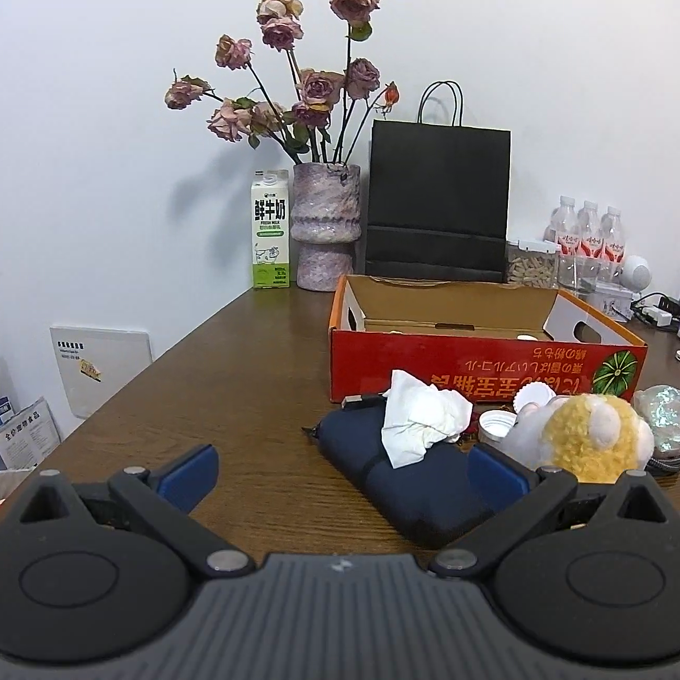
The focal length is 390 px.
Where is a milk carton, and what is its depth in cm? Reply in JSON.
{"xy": [271, 236], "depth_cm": 72.5}
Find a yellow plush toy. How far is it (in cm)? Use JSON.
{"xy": [592, 440], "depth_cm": 15.9}
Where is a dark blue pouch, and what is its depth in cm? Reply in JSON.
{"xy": [399, 476], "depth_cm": 22.7}
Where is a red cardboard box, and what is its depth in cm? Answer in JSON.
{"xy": [483, 366], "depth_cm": 33.0}
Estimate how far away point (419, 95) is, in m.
0.665
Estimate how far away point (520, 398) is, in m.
0.324
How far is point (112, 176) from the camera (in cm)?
81.0
